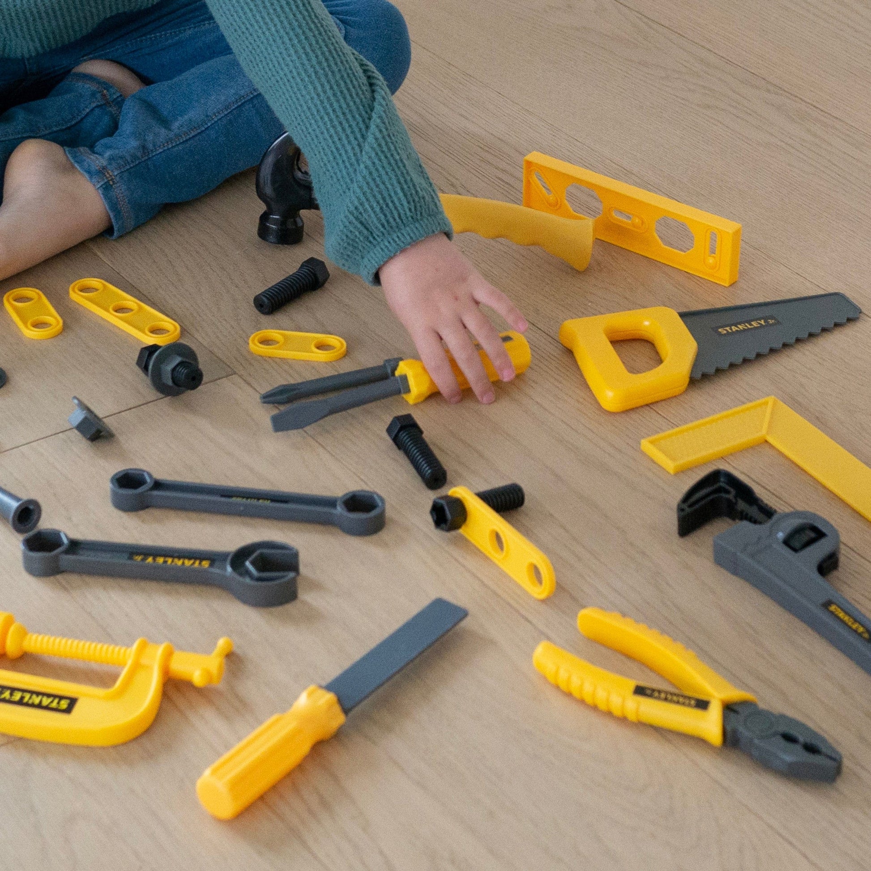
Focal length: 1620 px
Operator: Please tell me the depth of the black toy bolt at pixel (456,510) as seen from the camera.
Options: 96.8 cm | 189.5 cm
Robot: 96.8 cm
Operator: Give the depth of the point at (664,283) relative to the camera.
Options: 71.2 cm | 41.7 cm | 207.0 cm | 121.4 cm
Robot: 121.4 cm
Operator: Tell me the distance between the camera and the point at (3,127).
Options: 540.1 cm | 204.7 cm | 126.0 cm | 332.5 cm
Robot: 126.0 cm
